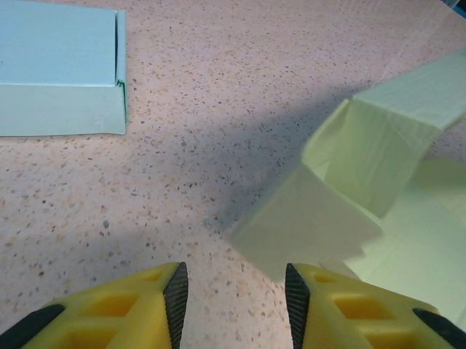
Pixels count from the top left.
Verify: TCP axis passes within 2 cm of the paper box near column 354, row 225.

No

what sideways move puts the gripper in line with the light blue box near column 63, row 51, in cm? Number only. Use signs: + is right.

-12.2

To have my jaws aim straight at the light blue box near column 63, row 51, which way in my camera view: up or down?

up

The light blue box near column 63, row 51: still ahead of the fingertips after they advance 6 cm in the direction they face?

Yes

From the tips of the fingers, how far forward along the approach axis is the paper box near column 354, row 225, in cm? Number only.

2.4

